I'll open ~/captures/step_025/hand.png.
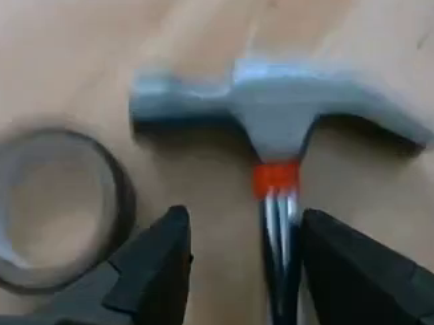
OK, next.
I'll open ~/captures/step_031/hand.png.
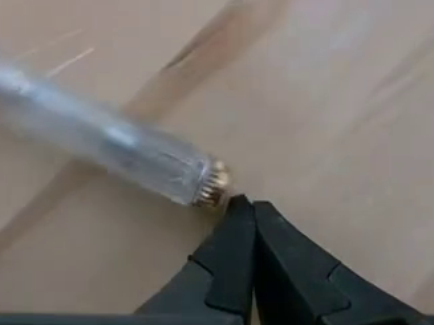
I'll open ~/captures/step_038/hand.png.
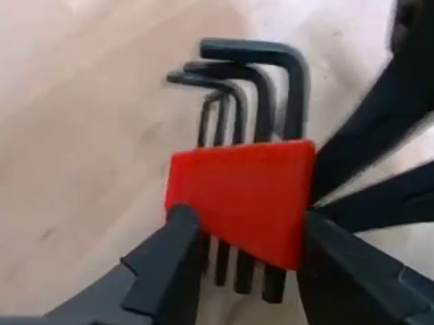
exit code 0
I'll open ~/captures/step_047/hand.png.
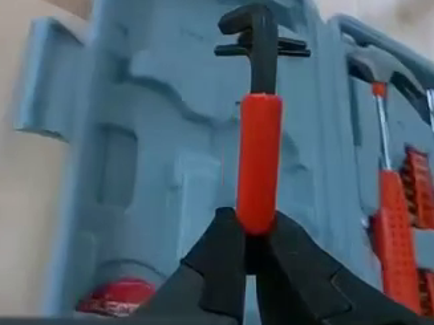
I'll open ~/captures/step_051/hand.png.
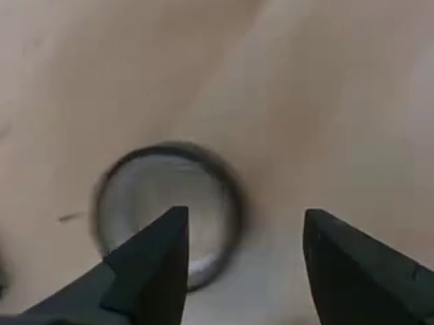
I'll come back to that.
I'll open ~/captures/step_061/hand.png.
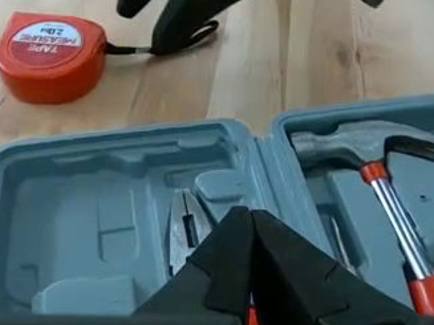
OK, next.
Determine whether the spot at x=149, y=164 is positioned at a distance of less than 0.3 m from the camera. Yep.
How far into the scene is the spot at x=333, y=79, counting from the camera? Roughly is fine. Close to 0.27 m.
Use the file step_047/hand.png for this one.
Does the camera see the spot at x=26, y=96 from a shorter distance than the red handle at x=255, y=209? Nope.
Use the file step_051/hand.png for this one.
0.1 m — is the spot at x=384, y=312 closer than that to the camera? Yep.
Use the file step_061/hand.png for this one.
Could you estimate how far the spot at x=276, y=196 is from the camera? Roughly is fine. It's roughly 0.19 m from the lens.
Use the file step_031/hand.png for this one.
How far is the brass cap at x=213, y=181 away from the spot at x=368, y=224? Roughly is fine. About 0.04 m.
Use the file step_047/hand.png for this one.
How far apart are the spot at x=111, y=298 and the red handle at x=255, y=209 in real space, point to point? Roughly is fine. Just about 0.08 m.
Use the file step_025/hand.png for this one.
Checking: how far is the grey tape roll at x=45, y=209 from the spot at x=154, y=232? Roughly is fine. Straight line: 0.04 m.
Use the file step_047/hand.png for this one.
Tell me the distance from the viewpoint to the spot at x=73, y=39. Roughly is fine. The depth is 0.17 m.
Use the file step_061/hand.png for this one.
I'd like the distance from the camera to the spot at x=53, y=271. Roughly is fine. Roughly 0.18 m.
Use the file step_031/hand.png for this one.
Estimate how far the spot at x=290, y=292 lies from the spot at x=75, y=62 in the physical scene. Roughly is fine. They're about 0.07 m apart.
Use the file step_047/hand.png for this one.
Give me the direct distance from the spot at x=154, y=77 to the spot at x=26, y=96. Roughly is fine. Close to 0.06 m.
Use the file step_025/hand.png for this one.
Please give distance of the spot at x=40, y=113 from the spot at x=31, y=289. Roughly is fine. Around 0.05 m, point to point.
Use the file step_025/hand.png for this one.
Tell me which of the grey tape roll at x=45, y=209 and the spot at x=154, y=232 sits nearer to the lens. Closer: the spot at x=154, y=232
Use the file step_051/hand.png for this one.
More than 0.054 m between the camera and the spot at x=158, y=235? Yep.
